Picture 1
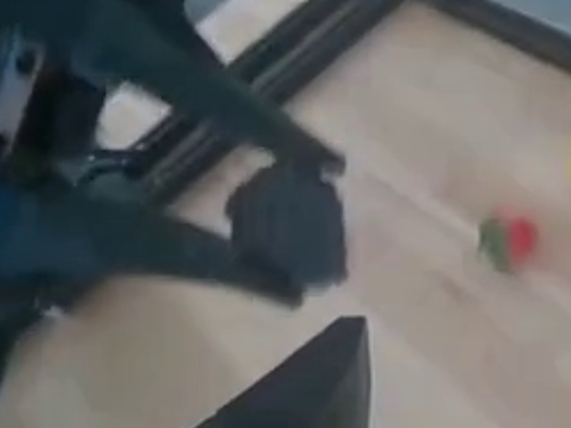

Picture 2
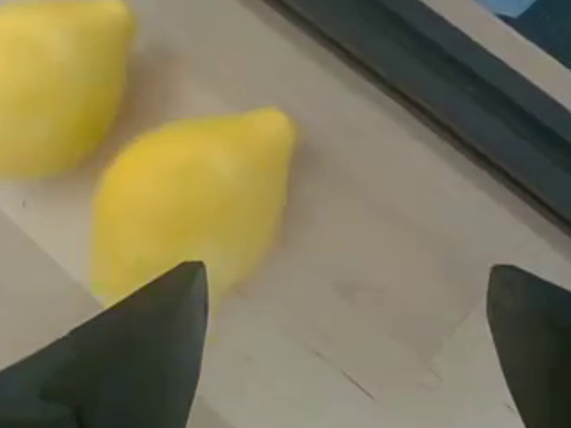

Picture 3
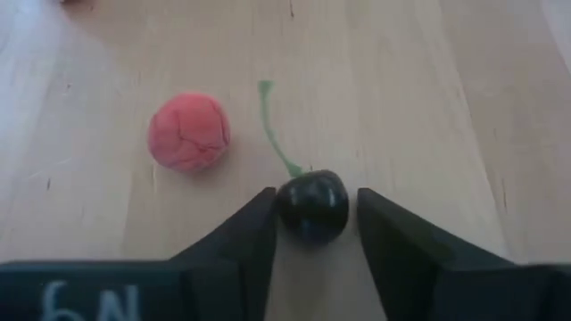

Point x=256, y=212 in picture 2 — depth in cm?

14.8

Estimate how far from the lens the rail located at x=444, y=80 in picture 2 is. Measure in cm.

14.9

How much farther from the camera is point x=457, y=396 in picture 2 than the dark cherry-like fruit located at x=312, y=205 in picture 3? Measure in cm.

6.9

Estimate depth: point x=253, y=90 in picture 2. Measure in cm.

16.8

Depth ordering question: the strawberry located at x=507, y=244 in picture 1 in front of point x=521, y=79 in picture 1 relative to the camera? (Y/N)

Y

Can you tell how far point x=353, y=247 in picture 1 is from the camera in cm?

56.0

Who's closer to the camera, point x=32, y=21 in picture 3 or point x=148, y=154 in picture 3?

point x=148, y=154 in picture 3

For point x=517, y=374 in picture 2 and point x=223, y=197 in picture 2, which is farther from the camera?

point x=223, y=197 in picture 2

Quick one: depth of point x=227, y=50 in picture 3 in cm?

12.5

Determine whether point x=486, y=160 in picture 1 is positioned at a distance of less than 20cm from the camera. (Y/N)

N

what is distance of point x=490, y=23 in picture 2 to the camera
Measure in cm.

14.9

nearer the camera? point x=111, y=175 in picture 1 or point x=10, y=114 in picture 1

point x=10, y=114 in picture 1

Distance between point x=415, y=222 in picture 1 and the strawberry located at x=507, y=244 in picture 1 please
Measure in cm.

8.8

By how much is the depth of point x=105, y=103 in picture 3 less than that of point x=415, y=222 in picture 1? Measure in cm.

42.8

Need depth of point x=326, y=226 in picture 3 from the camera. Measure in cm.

8.5

